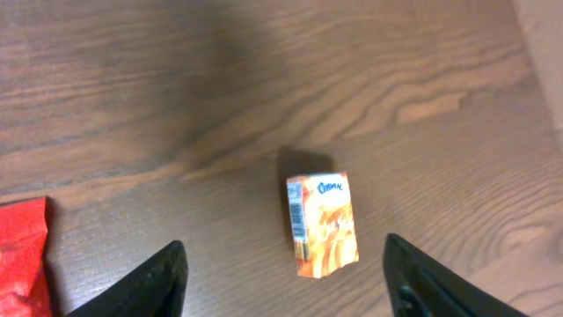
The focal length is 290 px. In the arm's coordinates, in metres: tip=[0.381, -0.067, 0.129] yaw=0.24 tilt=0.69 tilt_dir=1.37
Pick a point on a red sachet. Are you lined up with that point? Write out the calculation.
Red sachet: at (24, 291)
Where the gripper would land if lowered vertically: (218, 231)
Gap right in the picture ≈ -0.110 m
Gap up in the picture ≈ -0.030 m
Picture right, in the arm's axes = (cos(yaw), sin(yaw)) = (cos(0.24), sin(0.24)) = (0.971, 0.238)
Picture up, in the arm's axes = (-sin(yaw), cos(yaw)) = (-0.238, 0.971)
Move = gap right × picture right + gap up × picture up = -0.110 × (0.971, 0.238) + (-0.030) × (-0.238, 0.971) = (-0.100, -0.055) m
Target = tip + move = (0.381, -0.067) + (-0.100, -0.055) = (0.281, -0.122) m
Distance to move = √((-0.100)² + (-0.055)²) = 0.114 m
Lined up (within 0.02 m)? 0.114 ≥ 0.02, so no
